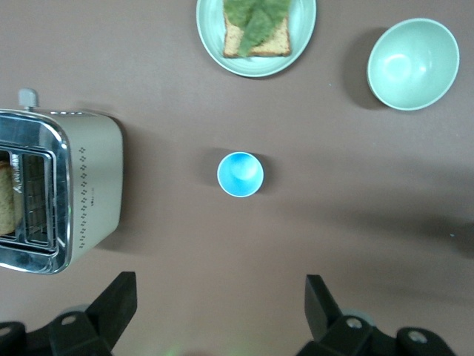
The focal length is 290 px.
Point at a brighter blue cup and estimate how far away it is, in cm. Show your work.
Position in the image: (240, 173)
Endpoints: (240, 152), (240, 197)
Apparent size = 197 - 152 = 45 px
True size: about 8.7 cm
Depth = focal length * true size / apparent size = 290 * 8.7 / 45 = 56.1 cm
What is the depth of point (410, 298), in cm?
59.5
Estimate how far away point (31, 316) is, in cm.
69.2
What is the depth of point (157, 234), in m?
0.612
